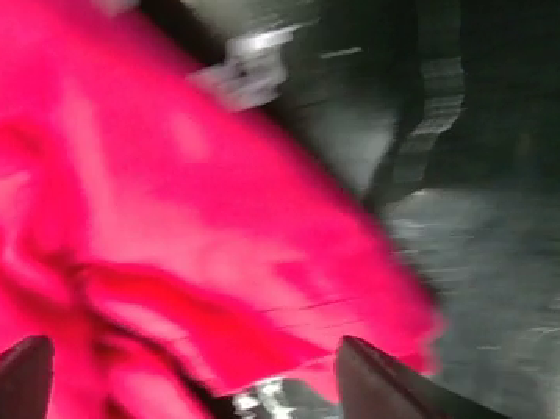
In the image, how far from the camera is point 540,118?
152mm

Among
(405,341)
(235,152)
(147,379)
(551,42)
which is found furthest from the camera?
(147,379)

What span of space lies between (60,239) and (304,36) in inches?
3.80

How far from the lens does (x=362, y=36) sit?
0.151m

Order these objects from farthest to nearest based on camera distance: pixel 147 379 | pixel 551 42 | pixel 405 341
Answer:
pixel 147 379
pixel 405 341
pixel 551 42

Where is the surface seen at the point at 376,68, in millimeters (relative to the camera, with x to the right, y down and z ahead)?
(22, -33, 154)

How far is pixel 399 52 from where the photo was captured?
151mm

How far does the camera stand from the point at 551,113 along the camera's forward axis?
0.151 meters

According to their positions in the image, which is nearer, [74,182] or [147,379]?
[74,182]

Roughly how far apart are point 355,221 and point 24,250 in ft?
0.340

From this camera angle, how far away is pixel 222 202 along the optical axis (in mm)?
173

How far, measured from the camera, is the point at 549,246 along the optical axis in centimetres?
16.9

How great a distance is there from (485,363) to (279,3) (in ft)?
0.404

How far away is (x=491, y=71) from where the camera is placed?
14.9 cm

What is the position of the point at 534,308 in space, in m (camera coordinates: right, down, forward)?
(0.071, 0.028, 0.180)

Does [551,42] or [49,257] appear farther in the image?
[49,257]

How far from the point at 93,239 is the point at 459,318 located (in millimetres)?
114

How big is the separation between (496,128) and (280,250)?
6.4 centimetres

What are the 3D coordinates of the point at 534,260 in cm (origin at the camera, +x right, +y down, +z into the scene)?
(6.7, 1.4, 17.2)

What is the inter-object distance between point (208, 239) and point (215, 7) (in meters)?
0.064

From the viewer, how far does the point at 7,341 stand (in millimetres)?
197

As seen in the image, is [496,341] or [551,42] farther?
[496,341]

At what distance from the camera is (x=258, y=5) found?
152mm
